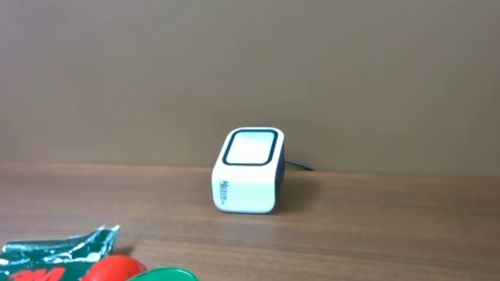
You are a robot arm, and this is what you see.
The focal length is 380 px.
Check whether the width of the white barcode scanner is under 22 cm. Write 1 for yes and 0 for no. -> 1
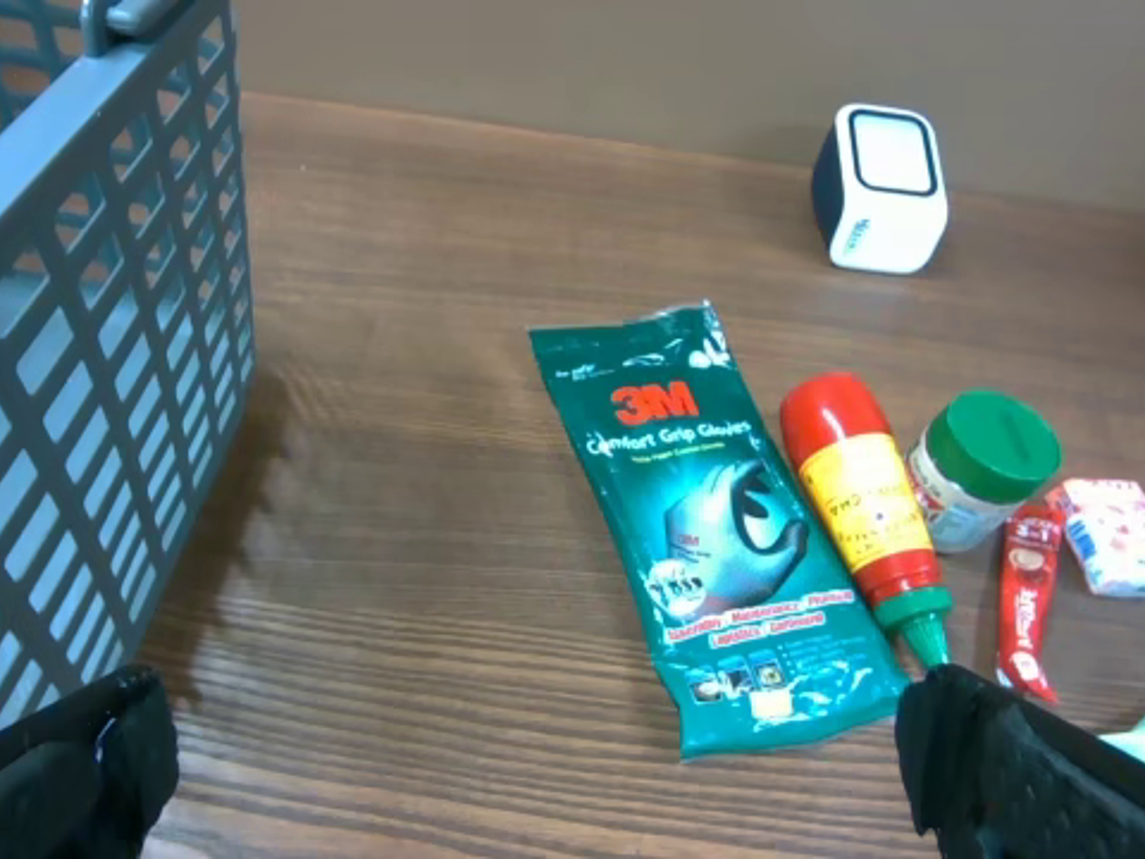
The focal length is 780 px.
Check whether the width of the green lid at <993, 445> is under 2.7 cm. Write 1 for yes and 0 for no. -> 0
